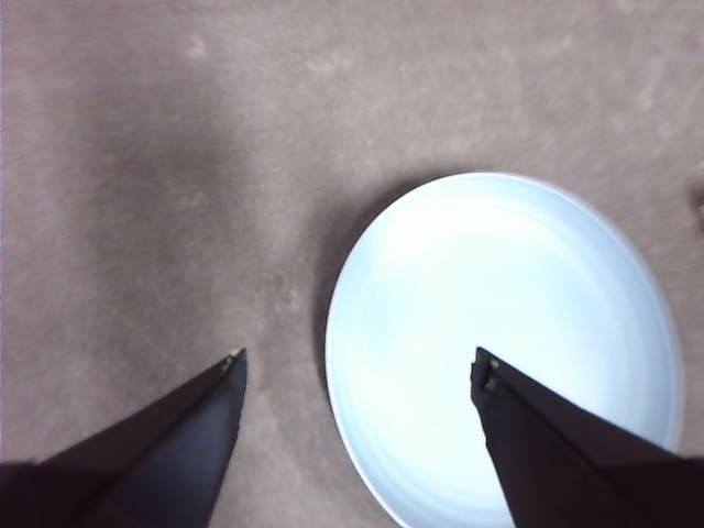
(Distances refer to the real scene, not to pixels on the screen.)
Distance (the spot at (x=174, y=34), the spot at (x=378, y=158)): 14 centimetres.
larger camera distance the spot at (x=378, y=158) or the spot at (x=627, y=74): The spot at (x=627, y=74).
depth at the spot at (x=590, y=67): 36 centimetres.
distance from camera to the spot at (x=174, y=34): 29 centimetres.
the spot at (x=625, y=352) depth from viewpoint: 29 centimetres.
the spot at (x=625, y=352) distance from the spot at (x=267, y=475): 21 centimetres.
